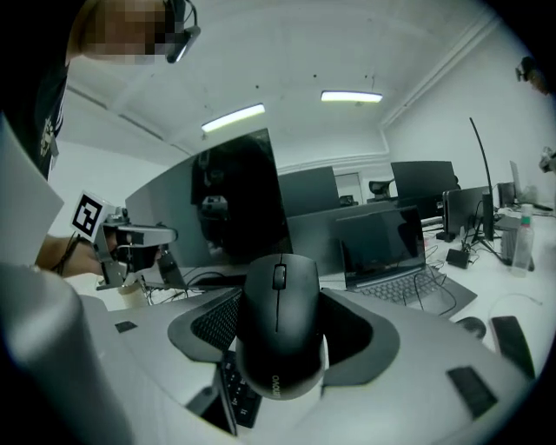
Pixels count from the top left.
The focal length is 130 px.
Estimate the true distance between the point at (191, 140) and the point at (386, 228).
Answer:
Somewhere around 4.27 metres.
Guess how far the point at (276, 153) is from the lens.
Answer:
The point at (276, 153) sits about 3.24 metres away.
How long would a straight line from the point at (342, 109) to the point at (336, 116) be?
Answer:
The distance is about 0.25 metres.
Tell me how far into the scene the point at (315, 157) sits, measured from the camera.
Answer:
Its depth is about 3.12 metres.
